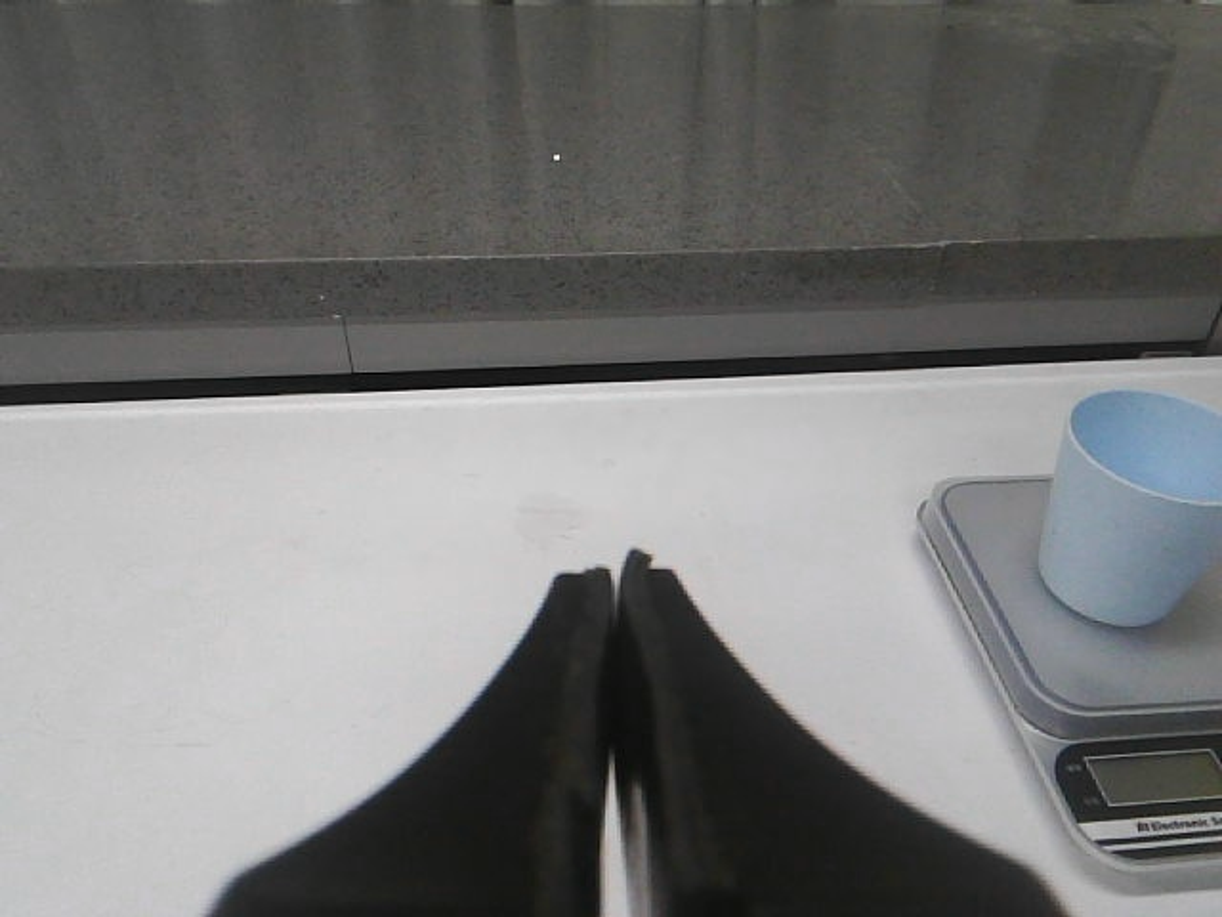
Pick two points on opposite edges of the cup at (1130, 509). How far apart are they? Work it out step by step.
Actual size ≈ 10.0 cm
Edges: (1130, 392), (1130, 625)
Size in pixels = 625 − 392 = 233 px
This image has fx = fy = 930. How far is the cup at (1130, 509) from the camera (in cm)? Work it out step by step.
Depth = focal length × actual size ÷ size in pixels = 930 × 10.0 ÷ 233 = 39.9 cm
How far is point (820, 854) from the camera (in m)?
0.061
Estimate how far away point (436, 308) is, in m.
0.572
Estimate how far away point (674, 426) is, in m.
0.584
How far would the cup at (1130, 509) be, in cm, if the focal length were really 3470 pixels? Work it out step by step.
Depth = focal length × actual size ÷ size in pixels = 3470 × 10.0 ÷ 233 = 148.9 cm
